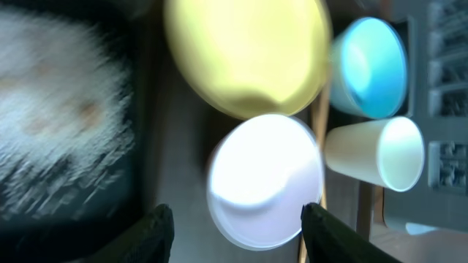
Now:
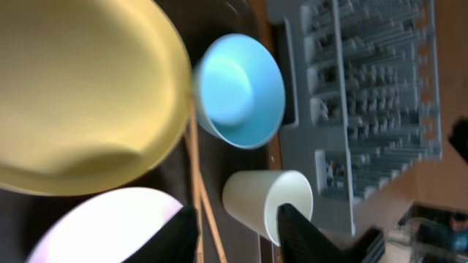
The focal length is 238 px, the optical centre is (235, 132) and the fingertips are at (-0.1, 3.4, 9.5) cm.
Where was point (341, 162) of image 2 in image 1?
[458, 159]
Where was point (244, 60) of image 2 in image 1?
[369, 44]
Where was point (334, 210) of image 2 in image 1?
[448, 203]
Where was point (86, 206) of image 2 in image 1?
[248, 123]
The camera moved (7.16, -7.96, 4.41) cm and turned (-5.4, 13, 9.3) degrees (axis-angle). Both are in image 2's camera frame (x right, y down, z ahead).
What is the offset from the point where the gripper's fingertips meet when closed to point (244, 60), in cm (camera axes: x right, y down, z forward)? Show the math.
In image 1: (369, 44)
Lens distortion: small
With the camera's turn undone = (369, 44) rotated by (5.4, -13, -9.3) degrees = (293, 11)
Disparity in x = 293 - 244 = 49 px
Pixels from centre = 293 - 235 = 58 px
Depth = (focal length * move right - pixels from centre * move ahead) / disparity = (238 * 7.16 - 58 * 4.41) / 49 = (1704.08 - 255.78) / 49 = 1448.3 / 49 = 29.6 cm
Right of the camera = (x - centre x) * depth / focal length = (244 - 235) * 29.6 / 238 = 1.1 cm
Down from the camera = (y - centre y) * depth / focal length = (60 - 132) * 29.6 / 238 = -9.0 cm
From the fingertips = (right, down, depth) - fingertips = (1.1, -9.0, 29.6) - (-0.1, 3.4, 9.5) = (1.2, -12.4, 20.1) cm
Between the fingers? no
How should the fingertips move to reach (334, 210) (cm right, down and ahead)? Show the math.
In image 1: (448, 203)
Lens distortion: small
With the camera's turn undone = (448, 203) rotated by (5.4, -13, -9.3) degrees = (369, 145)
Disparity in y = 145 - 210 = -65 px
Pixels from centre = 145 - 132 = 13 px
Depth = (focal length * move down - pixels from centre * move ahead) / disparity = (238 * (-7.96) - 13 * 4.41) / (-65) = (-1894.48 - 57.33) / (-65) = -1951.81 / (-65) = 30.0 cm
Right of the camera: about 12.5 cm
Down from the camera: about 10.0 cm
From the fingertips = (right, down, depth) - fingertips = (12.5, 10.0, 30.0) - (-0.1, 3.4, 9.5) = (12.6, 6.6, 20.5) cm
Between the fingers? no
